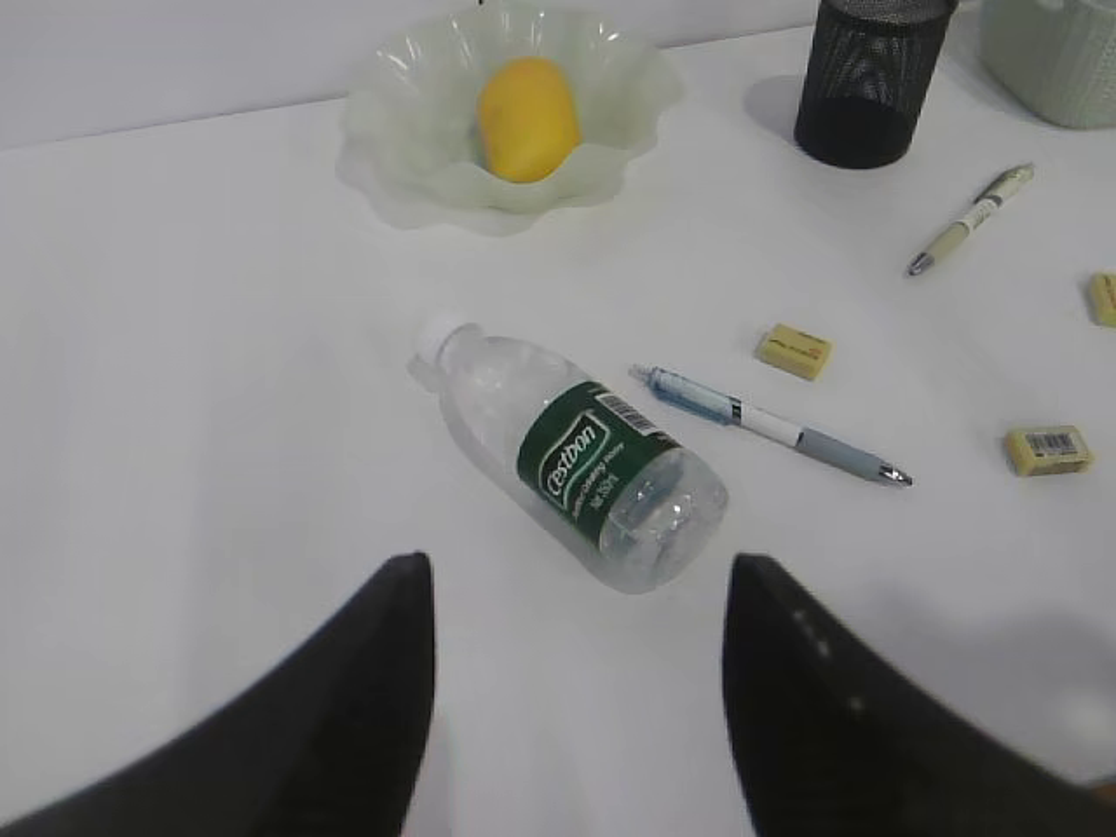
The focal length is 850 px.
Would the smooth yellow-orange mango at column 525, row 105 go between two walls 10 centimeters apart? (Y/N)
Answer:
Y
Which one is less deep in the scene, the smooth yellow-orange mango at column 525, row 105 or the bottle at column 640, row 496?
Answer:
I'd say the bottle.
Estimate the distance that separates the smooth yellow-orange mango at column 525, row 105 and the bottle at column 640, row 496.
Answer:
Straight line: 29.4 centimeters.
